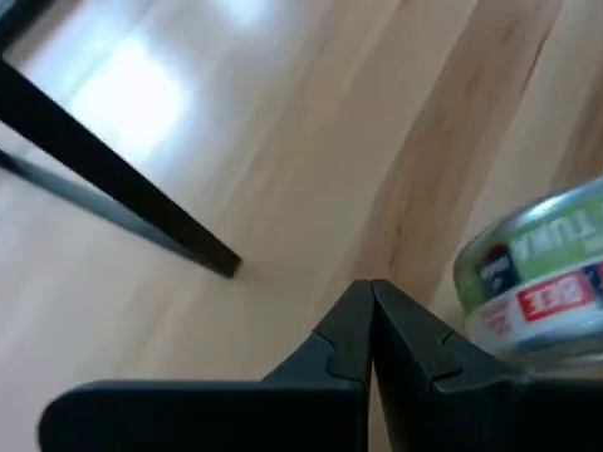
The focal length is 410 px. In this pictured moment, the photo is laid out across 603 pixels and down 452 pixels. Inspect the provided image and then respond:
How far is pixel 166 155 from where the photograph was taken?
0.798ft

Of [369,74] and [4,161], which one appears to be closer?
[369,74]

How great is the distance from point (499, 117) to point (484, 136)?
0.044ft

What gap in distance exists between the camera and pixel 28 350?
0.703ft

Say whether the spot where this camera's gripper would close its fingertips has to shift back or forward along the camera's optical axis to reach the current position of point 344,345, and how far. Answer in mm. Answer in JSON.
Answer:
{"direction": "back", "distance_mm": 41}

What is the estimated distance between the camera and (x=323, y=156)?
0.21 meters

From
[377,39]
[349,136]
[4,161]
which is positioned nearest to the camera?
[349,136]

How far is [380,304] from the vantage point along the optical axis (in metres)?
0.09

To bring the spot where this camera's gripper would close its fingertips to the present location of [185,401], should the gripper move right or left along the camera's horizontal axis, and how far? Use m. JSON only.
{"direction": "left", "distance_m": 0.030}

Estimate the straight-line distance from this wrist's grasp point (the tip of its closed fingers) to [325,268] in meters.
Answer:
0.08

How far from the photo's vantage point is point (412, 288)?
0.17m

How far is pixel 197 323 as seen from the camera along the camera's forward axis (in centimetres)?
19.3

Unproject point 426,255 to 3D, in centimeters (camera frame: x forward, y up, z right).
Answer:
(17.5, -1.3, 5.5)

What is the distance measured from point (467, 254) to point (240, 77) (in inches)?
7.56

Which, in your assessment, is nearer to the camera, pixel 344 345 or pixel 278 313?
pixel 344 345

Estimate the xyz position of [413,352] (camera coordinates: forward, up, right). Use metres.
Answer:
(0.066, -0.021, 0.019)

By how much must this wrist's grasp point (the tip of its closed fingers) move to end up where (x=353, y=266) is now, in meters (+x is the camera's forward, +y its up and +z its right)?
(0.075, 0.002, 0.004)

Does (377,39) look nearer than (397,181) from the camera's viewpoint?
No

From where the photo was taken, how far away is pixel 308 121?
22.5cm

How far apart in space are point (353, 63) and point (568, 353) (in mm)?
193

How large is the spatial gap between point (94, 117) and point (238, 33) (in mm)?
108

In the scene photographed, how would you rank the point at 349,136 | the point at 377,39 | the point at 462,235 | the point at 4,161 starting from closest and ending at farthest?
the point at 462,235 < the point at 349,136 < the point at 377,39 < the point at 4,161

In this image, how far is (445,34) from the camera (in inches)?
8.80

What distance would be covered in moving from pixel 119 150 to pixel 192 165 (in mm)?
54

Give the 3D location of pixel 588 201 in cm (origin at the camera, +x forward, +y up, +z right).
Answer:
(8.8, 0.6, 6.6)

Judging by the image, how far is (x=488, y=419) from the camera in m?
0.04

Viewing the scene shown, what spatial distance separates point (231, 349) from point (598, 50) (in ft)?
0.76
